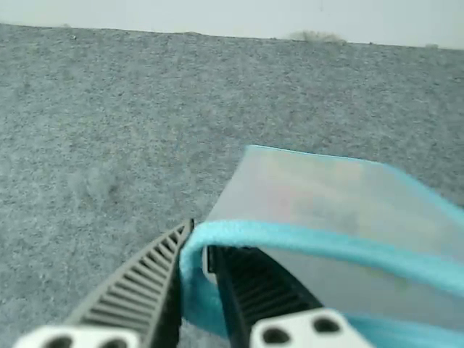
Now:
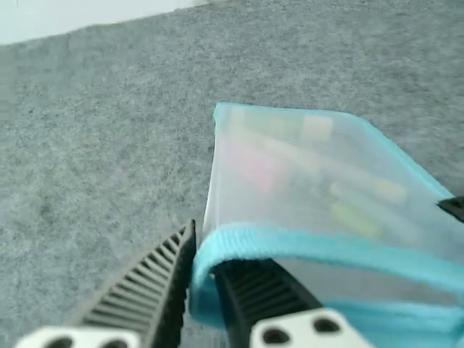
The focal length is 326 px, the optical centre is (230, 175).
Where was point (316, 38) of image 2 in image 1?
[402, 101]
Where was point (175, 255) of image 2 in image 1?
on the gripper
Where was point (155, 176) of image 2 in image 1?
[220, 188]
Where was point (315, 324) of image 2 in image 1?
on the gripper
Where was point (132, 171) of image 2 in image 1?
[200, 177]
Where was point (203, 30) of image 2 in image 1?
[294, 64]
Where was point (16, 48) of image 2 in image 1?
[119, 34]
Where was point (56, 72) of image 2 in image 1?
[151, 66]
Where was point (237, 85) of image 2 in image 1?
[316, 124]
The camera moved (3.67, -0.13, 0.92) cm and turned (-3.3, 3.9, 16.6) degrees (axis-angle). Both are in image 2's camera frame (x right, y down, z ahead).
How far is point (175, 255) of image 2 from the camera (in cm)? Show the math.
In image 1: it moves with the camera, so can't triangulate
Estimated depth ≈ 10.4 cm
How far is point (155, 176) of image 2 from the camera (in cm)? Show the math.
In image 1: (220, 188)
Lens distortion: small
With the camera's turn undone = (220, 188) rotated by (3.3, -3.9, -16.6) degrees = (199, 175)
Disparity in x = 199 - 155 = 44 px
Pixels from centre = 199 - 230 = -31 px
Depth = (focal length · move right - pixels from centre · move ahead) / disparity = (326 · 3.67 - (-31) · 0.92) / 44 = (1196.42 - (-28.52)) / 44 = 1224.94 / 44 = 27.8 cm
